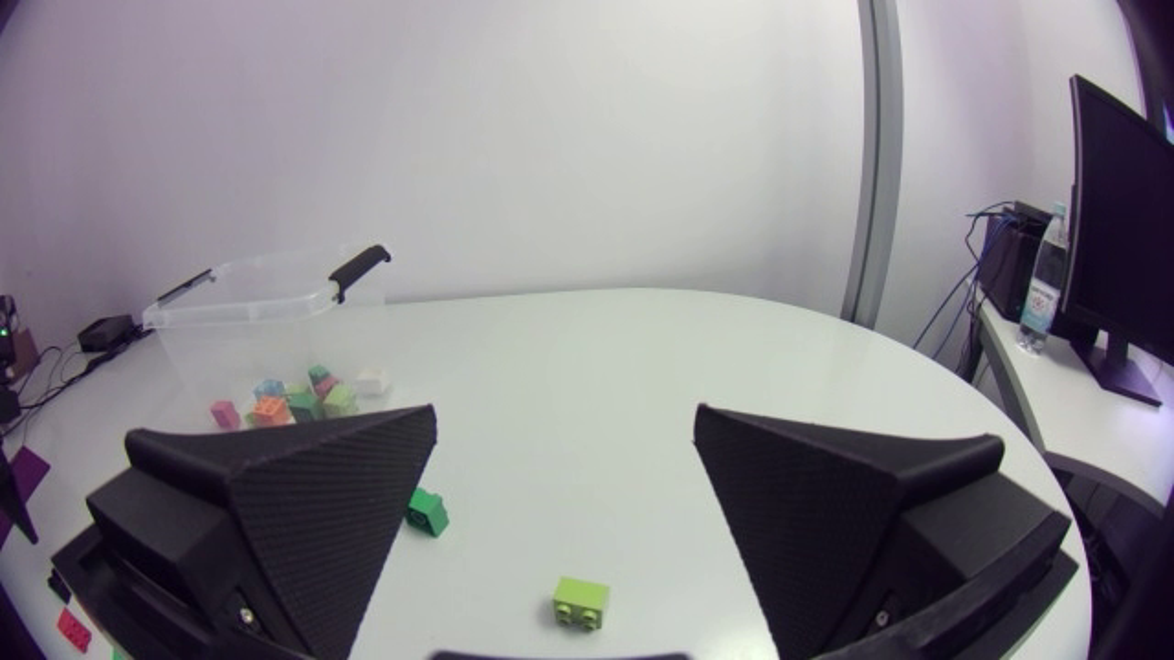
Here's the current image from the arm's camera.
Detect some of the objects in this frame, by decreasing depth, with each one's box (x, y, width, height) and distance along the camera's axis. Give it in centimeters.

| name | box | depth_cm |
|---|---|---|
| lime green toy brick | [323, 383, 35, 35] | 34.4 |
| pink toy brick | [211, 400, 29, 31] | 33.9 |
| orange toy brick | [253, 396, 39, 31] | 33.7 |
| lime green toy brick | [286, 392, 39, 32] | 33.2 |
| clear plastic bin | [143, 246, 248, 183] | 28.9 |
| lime green toy brick | [407, 488, 42, 49] | 27.0 |
| lime green toy brick | [552, 578, 57, 53] | 20.4 |

